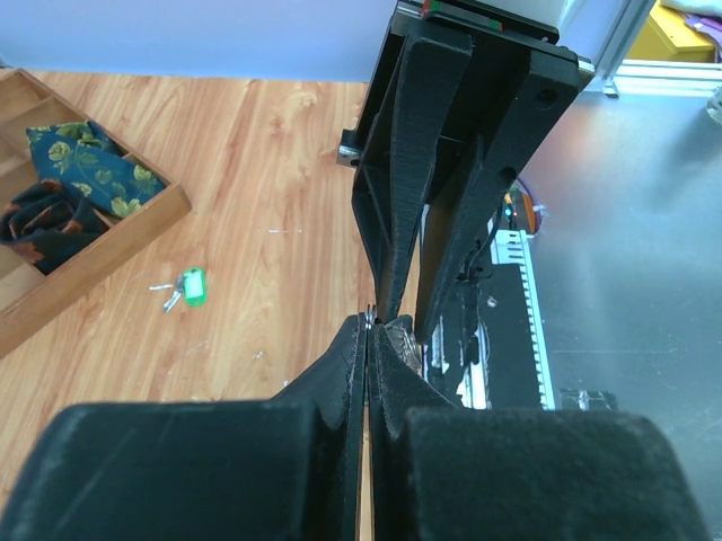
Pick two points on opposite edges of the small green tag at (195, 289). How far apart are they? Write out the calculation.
Real size ≈ 4.6 cm
Endpoints: (195, 267), (195, 306)
Size in the image = 306 - 267 = 39 px
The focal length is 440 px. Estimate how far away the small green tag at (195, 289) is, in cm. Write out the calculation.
Distance = focal length · real size / size in the image = 440 · 4.6 / 39 = 51.9 cm
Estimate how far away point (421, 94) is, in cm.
15.4
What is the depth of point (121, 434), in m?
0.033
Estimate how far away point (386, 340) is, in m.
0.121
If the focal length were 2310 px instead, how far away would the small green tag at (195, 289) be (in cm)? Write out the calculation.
Distance = focal length · real size / size in the image = 2310 · 4.6 / 39 = 272.5 cm
